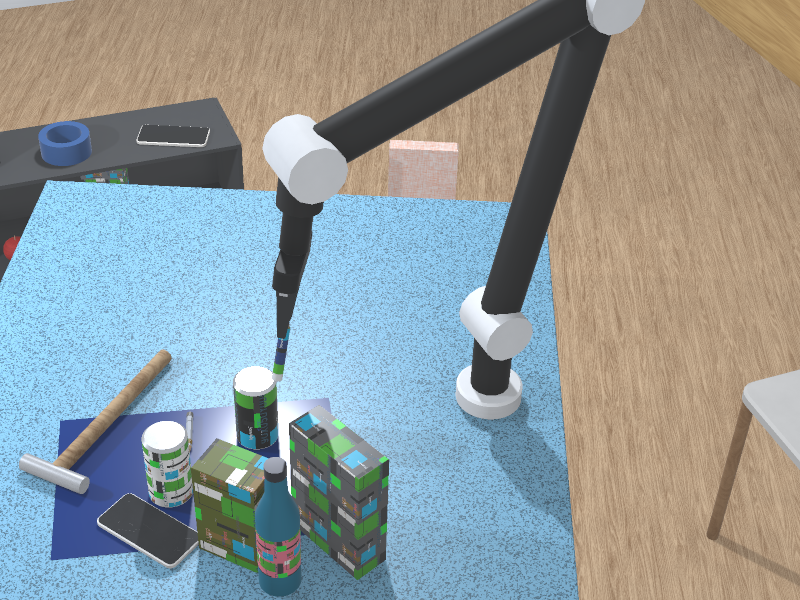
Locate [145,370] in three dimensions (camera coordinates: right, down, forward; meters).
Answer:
(-0.417, 0.115, 2.101)

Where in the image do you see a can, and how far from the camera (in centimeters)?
[255, 407], 194.3 centimeters

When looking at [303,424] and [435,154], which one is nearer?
[303,424]

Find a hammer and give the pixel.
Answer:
[92,432]

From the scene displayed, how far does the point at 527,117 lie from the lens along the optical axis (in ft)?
14.59

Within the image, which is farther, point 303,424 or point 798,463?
point 798,463

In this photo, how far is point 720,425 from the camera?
3282 millimetres

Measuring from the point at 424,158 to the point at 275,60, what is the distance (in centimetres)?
156.4

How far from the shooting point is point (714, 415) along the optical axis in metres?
3.31

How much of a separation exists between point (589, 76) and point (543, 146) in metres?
0.12

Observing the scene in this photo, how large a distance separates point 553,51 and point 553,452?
3.06 m

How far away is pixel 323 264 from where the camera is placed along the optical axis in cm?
238.0

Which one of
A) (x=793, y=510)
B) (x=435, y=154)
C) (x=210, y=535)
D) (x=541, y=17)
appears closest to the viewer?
(x=541, y=17)

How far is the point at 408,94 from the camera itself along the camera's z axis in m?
1.64

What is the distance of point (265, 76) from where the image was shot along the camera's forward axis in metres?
4.61

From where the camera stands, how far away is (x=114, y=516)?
6.164 ft

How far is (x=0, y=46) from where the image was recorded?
15.512 ft

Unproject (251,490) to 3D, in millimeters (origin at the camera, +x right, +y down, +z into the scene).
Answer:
(-198, 254, 1713)

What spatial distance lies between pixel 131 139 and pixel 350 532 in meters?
1.44
